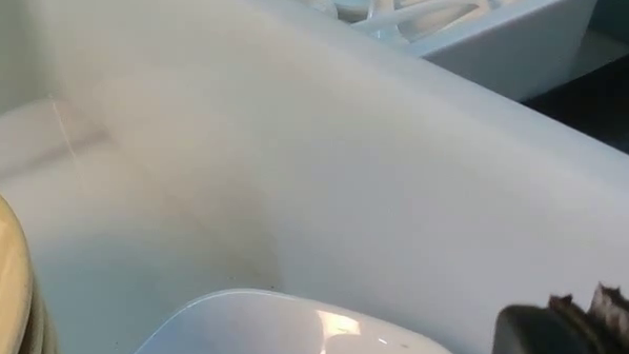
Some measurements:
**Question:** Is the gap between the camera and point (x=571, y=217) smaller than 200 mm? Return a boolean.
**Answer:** False

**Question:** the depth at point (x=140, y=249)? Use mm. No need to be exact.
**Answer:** 516 mm

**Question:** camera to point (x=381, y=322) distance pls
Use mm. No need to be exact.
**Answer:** 362 mm

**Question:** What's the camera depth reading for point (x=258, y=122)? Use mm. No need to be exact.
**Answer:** 431 mm

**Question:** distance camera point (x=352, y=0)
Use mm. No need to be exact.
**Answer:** 622 mm

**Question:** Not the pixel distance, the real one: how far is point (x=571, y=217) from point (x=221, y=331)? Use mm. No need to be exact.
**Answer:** 148 mm

